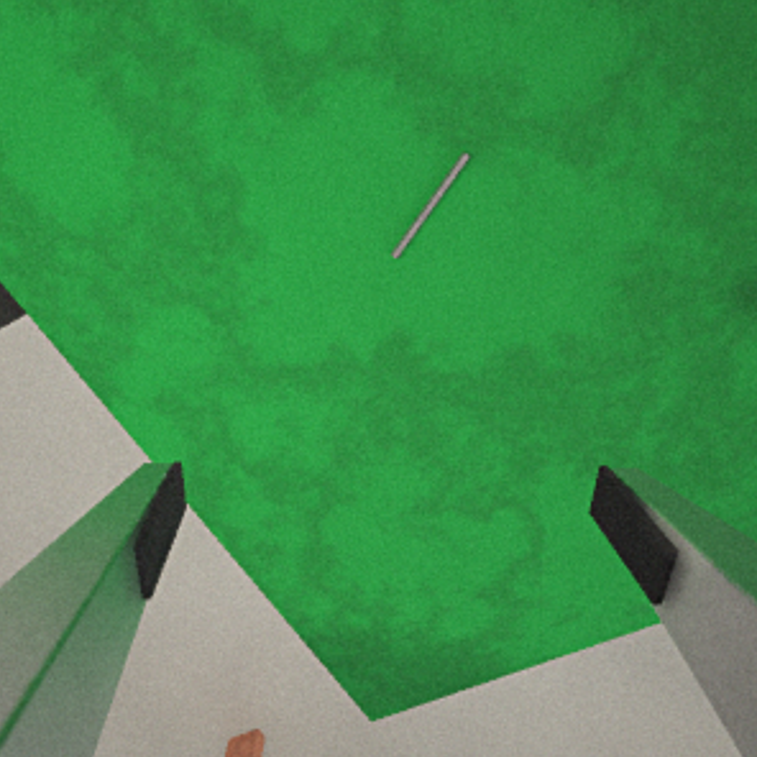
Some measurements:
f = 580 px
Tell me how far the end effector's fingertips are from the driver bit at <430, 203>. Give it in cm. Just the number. 24.5
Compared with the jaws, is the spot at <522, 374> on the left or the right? right
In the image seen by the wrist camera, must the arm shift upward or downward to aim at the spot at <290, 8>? up
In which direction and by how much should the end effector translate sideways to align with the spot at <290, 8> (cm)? left 2.9
